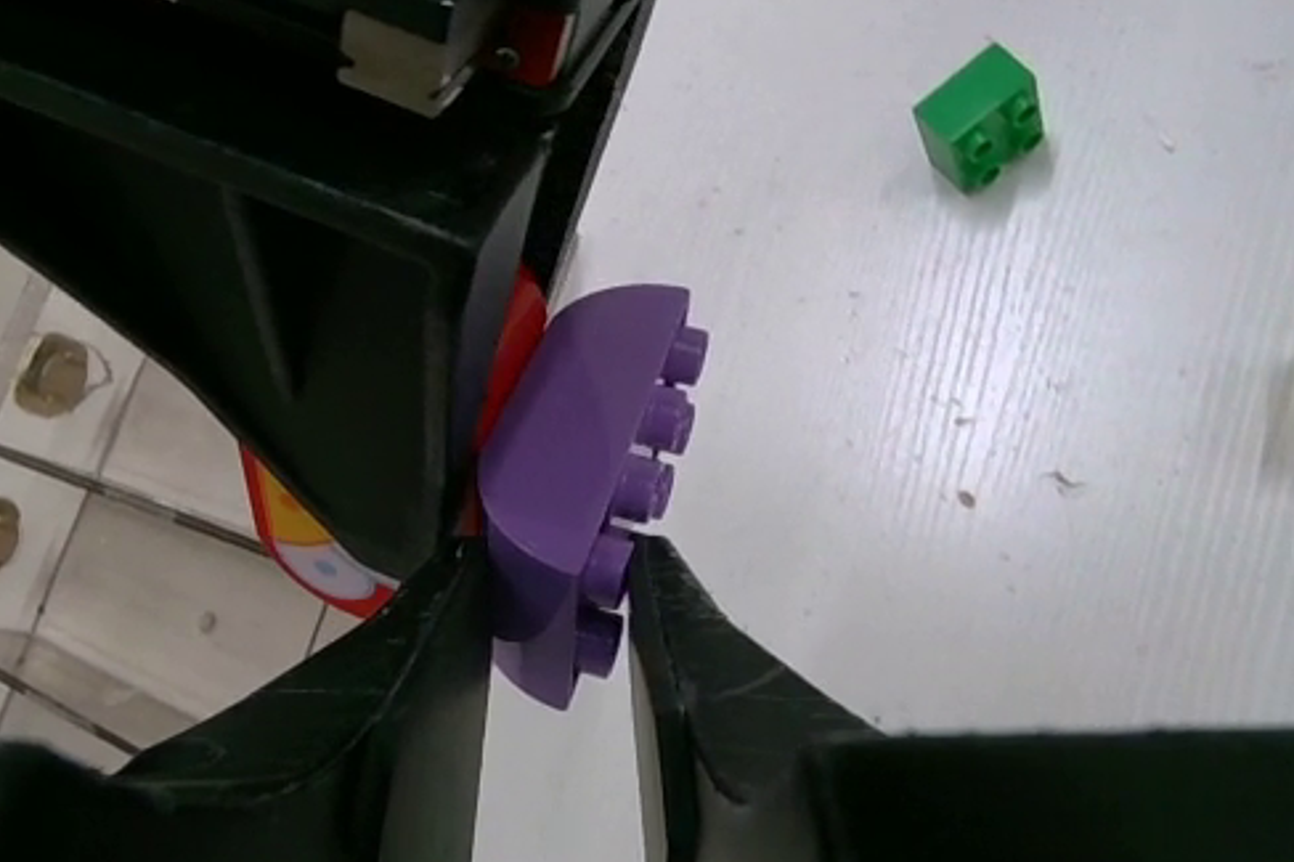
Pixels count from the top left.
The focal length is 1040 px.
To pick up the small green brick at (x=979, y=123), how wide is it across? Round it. Probably around 4 cm.
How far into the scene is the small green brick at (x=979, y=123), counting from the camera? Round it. Roughly 31 cm from the viewpoint.
